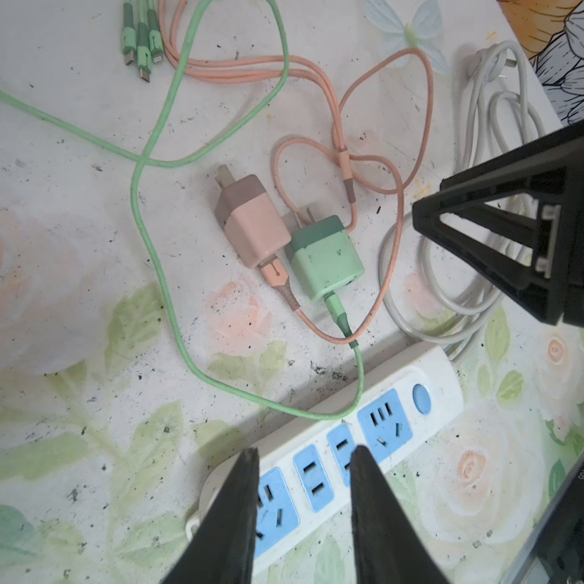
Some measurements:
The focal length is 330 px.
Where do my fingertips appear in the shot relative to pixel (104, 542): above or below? above
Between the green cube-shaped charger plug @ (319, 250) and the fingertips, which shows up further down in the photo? the fingertips
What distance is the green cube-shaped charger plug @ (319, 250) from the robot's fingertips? around 14.8 centimetres
